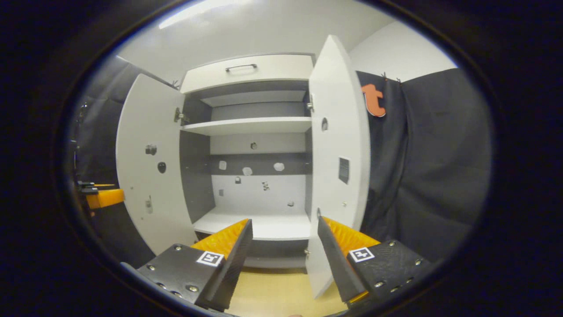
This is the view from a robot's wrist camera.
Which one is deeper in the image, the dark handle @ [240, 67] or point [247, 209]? Of point [247, 209] and the dark handle @ [240, 67], the more distant from the viewpoint is point [247, 209].
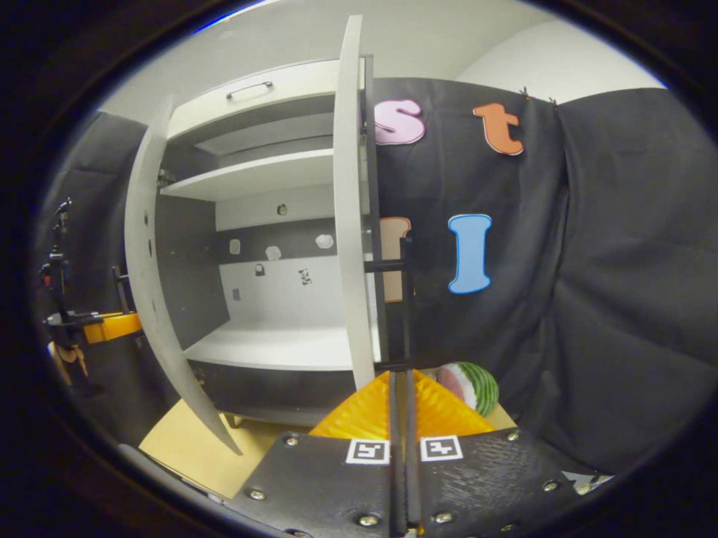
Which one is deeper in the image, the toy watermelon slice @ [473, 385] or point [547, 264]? Of point [547, 264] and the toy watermelon slice @ [473, 385], the more distant from the viewpoint is point [547, 264].
